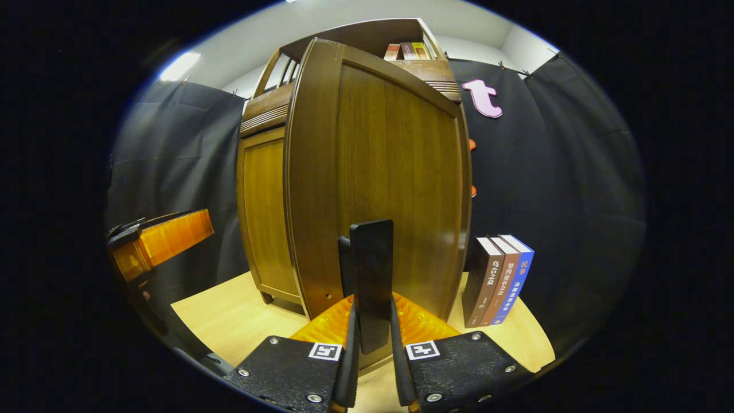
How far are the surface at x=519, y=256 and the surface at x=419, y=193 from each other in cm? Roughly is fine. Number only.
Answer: 34
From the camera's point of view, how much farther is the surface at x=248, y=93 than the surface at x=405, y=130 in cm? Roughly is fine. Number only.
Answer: 75
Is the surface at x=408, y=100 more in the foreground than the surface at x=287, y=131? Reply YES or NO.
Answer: NO
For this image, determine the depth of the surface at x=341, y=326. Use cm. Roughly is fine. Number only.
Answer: 9
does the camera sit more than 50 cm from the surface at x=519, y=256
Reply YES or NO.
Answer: NO
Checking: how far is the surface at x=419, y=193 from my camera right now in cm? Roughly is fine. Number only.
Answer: 21
